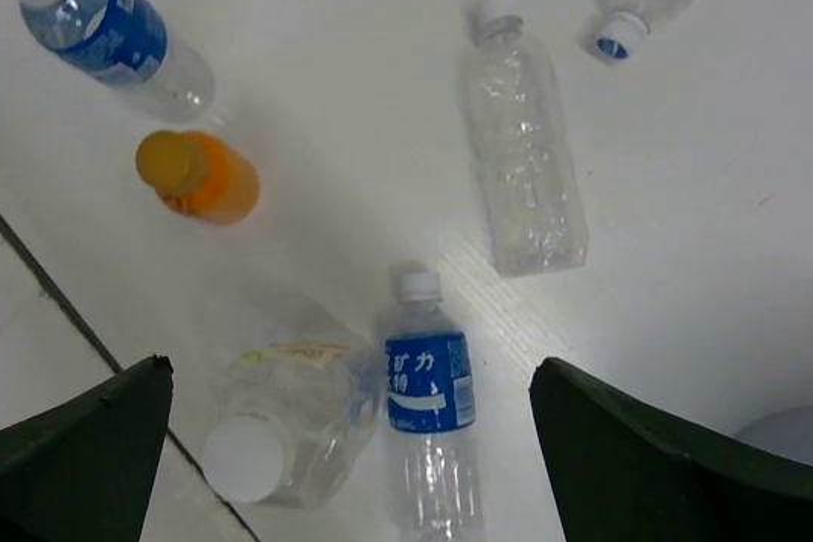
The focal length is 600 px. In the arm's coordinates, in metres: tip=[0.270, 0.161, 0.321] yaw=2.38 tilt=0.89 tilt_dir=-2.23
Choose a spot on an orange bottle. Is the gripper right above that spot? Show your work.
Orange bottle: at (195, 172)
Spot straight below the gripper: (403, 320)
Offset right in the picture: about -0.133 m
Offset up in the picture: about 0.100 m
Picture right, in the arm's axes = (cos(yaw), sin(yaw)) = (cos(2.38), sin(2.38)) = (-0.724, 0.690)
Picture up, in the arm's axes = (-sin(yaw), cos(yaw)) = (-0.690, -0.724)
Move = offset right * picture right + offset up * picture up = -0.133 * (-0.724, 0.690) + 0.100 * (-0.690, -0.724) = (0.027, -0.164) m
Goal = tip + move = (0.270, 0.161) + (0.027, -0.164) = (0.297, -0.003) m
Distance to move = sqrt(0.027^2 + (-0.164)^2) = 0.166 m
Lined up (within 0.02 m)? 0.166 >= 0.02, so no
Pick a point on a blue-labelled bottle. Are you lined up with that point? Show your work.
Blue-labelled bottle: at (84, 12)
Spot straight below the gripper: (403, 320)
Offset right in the picture: about -0.175 m
Offset up in the picture: about 0.181 m
Picture right, in the arm's axes = (cos(yaw), sin(yaw)) = (cos(2.38), sin(2.38)) = (-0.724, 0.690)
Picture up, in the arm's axes = (-sin(yaw), cos(yaw)) = (-0.690, -0.724)
Move = offset right * picture right + offset up * picture up = -0.175 * (-0.724, 0.690) + 0.181 * (-0.690, -0.724) = (0.002, -0.252) m
Goal = tip + move = (0.270, 0.161) + (0.002, -0.252) = (0.272, -0.091) m
Distance to move = sqrt(0.002^2 + (-0.252)^2) = 0.252 m
Lined up (within 0.02 m)? 0.252 >= 0.02, so no
